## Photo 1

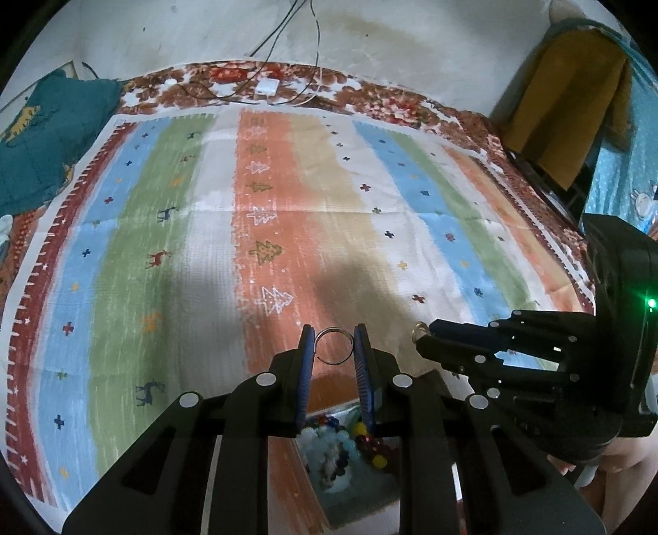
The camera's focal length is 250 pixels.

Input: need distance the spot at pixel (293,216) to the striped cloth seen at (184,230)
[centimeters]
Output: 15.8 cm.
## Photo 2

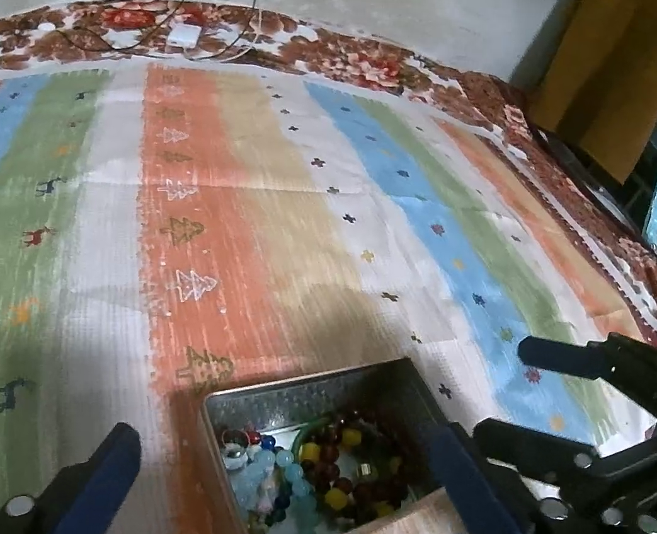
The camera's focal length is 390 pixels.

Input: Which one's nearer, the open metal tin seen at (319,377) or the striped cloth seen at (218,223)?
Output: The open metal tin.
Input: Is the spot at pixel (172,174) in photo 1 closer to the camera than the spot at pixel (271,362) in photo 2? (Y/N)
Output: N.
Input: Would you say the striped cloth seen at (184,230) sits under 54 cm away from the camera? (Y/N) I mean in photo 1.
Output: Y.
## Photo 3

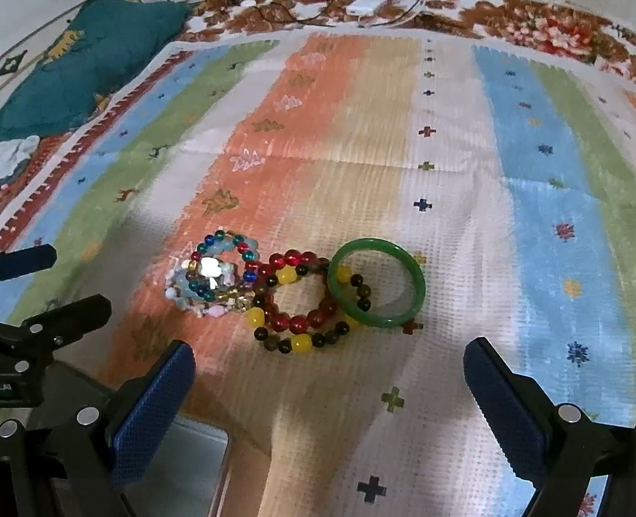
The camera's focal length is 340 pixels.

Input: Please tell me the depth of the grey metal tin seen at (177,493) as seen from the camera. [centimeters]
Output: 11.5 cm.
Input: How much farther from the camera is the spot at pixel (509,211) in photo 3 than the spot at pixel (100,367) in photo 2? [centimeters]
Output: 4.4 cm.
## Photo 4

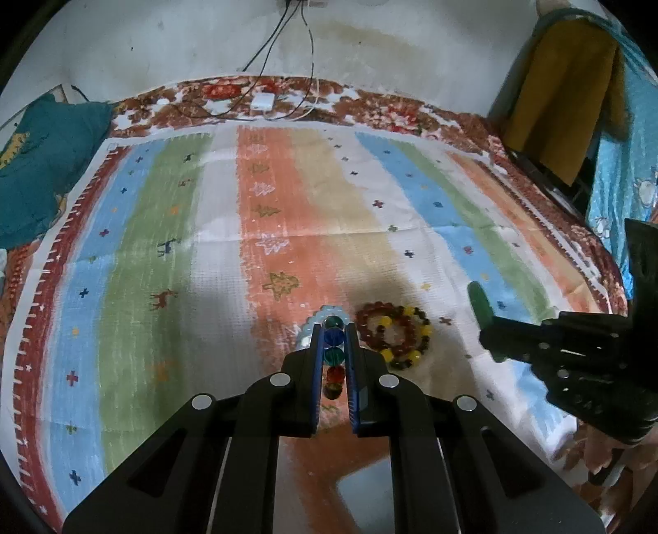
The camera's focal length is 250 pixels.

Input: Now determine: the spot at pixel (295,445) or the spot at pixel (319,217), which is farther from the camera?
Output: The spot at pixel (319,217).
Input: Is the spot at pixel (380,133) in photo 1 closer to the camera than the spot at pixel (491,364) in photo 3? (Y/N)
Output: N.
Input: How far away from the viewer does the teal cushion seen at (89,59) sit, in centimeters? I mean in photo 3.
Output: 55.1 cm.
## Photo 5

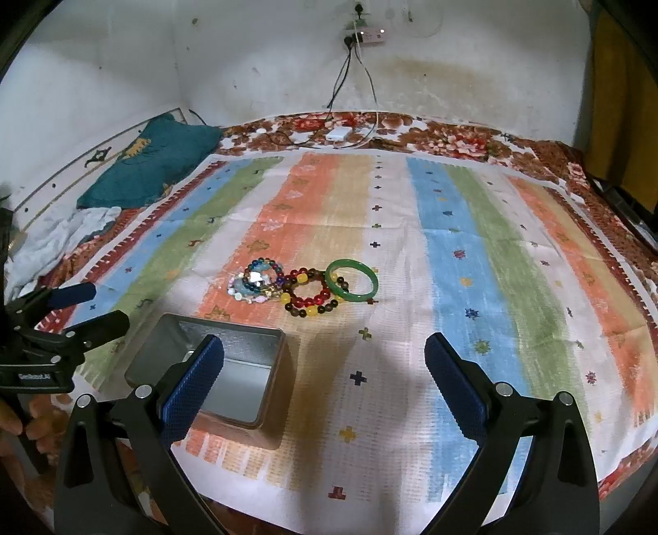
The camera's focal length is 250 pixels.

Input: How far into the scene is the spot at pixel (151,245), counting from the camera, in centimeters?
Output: 44.8 cm.
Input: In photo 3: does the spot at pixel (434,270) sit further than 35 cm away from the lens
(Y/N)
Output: N.
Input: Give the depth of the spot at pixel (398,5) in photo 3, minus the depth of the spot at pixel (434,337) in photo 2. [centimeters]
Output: 28.1 cm.
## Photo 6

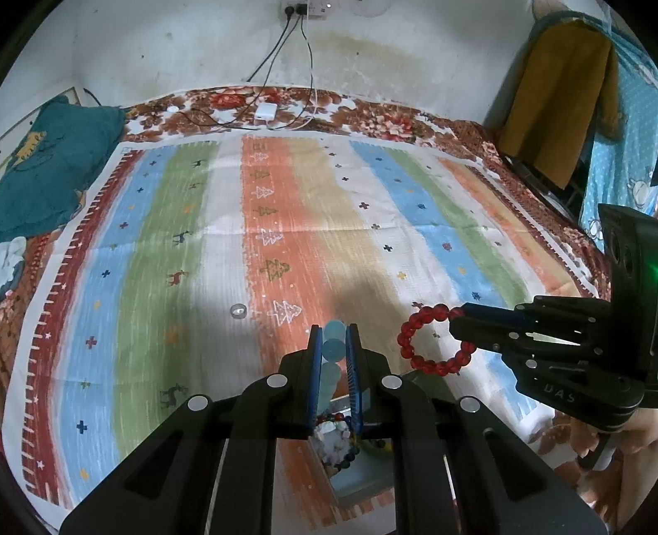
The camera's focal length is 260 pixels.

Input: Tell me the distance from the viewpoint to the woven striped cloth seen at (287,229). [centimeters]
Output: 41.1 cm.
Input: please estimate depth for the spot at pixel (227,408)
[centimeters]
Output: 6.5 cm.
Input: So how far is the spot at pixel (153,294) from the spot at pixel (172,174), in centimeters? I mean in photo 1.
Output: 23.8 cm.
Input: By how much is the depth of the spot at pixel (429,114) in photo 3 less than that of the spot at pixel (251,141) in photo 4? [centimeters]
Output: 11.5 cm.
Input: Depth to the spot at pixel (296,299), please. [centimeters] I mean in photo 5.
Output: 31.8 cm.
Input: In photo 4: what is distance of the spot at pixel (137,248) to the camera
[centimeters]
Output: 26.6 cm.
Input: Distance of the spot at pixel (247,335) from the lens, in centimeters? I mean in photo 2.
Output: 29.2 cm.
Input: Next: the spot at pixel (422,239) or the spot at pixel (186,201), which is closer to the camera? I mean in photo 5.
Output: The spot at pixel (422,239).
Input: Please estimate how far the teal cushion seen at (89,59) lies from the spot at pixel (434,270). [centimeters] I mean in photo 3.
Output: 84.2 cm.
